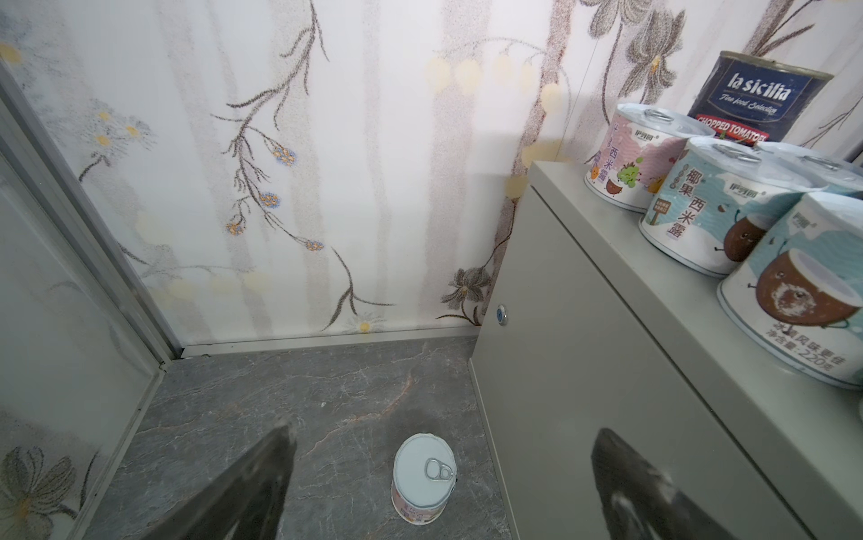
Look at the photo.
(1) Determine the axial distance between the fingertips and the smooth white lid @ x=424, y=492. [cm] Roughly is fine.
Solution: The smooth white lid @ x=424, y=492: 13cm.
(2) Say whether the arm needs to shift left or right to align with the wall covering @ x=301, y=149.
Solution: Going by the photo, left.
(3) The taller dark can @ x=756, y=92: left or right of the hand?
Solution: I'd say right.
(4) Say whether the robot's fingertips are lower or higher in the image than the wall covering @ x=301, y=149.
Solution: In the image, the robot's fingertips appear lower than the wall covering @ x=301, y=149.
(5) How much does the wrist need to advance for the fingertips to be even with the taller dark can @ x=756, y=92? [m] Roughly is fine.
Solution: Looks like 0.20m.
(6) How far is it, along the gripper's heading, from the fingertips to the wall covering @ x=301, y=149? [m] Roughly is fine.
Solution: I'd say 0.33m.
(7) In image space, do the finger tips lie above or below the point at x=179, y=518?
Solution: In the frame, the finger tips are above the point at x=179, y=518.
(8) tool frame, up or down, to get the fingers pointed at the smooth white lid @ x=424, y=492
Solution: Go down.
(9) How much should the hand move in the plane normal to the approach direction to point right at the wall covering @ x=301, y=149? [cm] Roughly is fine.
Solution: It's 17cm left and 4cm up.
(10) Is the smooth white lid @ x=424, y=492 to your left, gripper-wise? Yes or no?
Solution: yes
